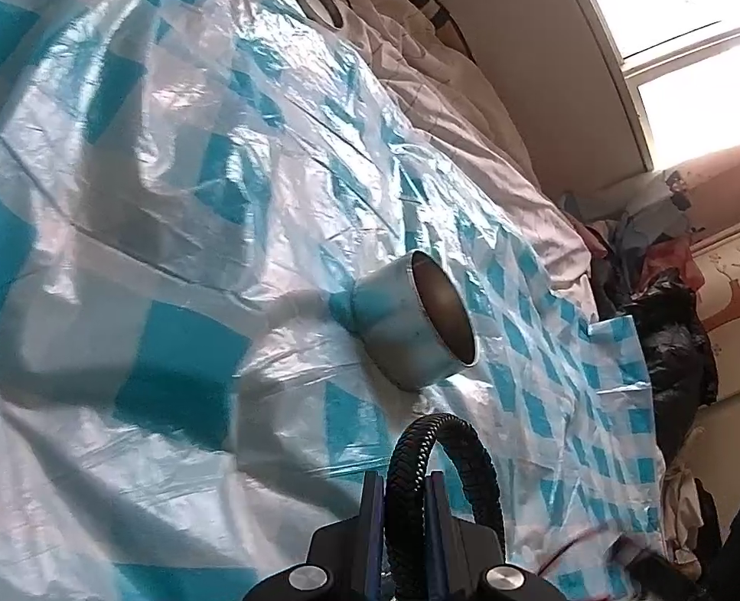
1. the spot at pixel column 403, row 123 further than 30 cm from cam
yep
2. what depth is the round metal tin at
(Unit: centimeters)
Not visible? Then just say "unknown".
approximately 31.0 cm
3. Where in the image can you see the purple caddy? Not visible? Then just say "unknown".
unknown
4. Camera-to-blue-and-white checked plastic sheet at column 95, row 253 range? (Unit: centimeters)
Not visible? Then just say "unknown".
approximately 16.7 cm
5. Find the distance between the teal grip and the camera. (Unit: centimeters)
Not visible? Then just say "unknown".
unknown
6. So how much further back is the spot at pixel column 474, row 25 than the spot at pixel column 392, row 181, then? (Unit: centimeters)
approximately 50.0 cm
